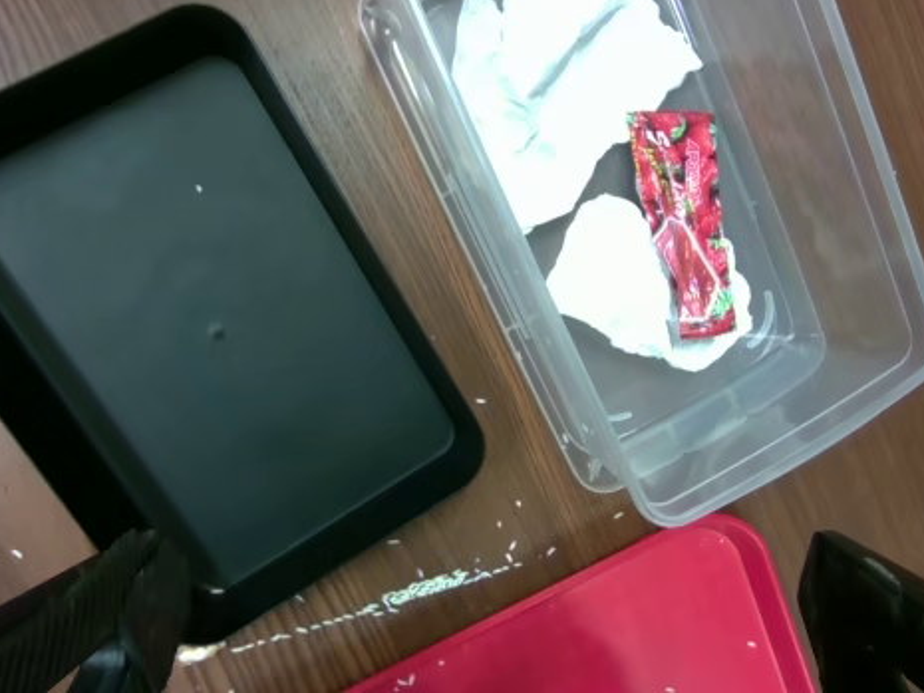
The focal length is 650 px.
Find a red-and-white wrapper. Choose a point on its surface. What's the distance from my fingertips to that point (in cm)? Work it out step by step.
Where the fingertips would meet: pixel (487, 565), depth ~ 9.5 cm
Red-and-white wrapper: pixel (682, 215), depth ~ 37.4 cm
Ahead = object depth - fingertip depth = 37.4 - 9.5 = 27.9 cm
Right of the fingertips ~ 11.0 cm
Down from the fingertips ~ -10.4 cm
Straight-line distance = sqrt(ahead**2 + right**2 + down**2) = sqrt(27.9**2 + 11.0**2 + (-10.4)**2) = 31.7 cm
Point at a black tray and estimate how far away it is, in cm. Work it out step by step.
Position in the image: (175, 294)
Edges: (22, 80), (319, 576)
Span in pixels = sqrt((319 - 22)**2 + (576 - 80)**2) = 578 px
Real span ~ 28.5 cm
Distance = focal length * real span / span in pixels = 650 * 28.5 / 578 = 32.1 cm
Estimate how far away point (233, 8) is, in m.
0.335
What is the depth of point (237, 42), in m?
0.329
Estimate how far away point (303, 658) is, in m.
0.367
